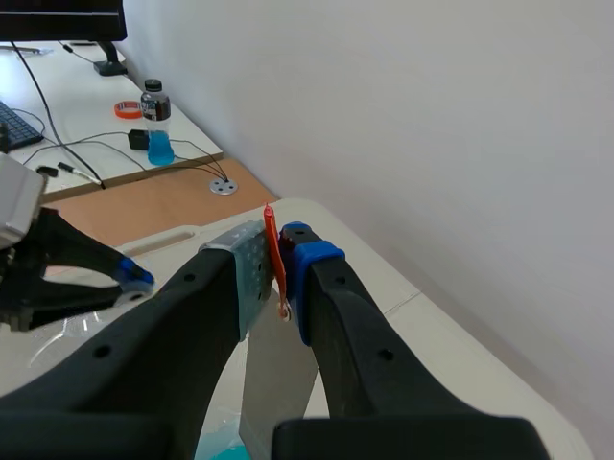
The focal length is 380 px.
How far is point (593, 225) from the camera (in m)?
0.468
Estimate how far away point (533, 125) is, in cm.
48.3
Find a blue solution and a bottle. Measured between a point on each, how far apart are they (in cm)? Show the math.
Blue solution: at (160, 153), depth ≈ 102.3 cm
Bottle: at (154, 101), depth ≈ 91.1 cm
Offset in the image plane ≈ 11.2 cm
Depth offset = 102.3 - 91.1 = 11.2 cm
Total distance = √(offset in the image plane² + depth offset²) = √(11.2² + 11.2²) = 15.8 cm
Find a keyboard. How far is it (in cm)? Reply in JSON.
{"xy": [22, 134], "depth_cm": 100.3}
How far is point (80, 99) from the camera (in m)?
1.225
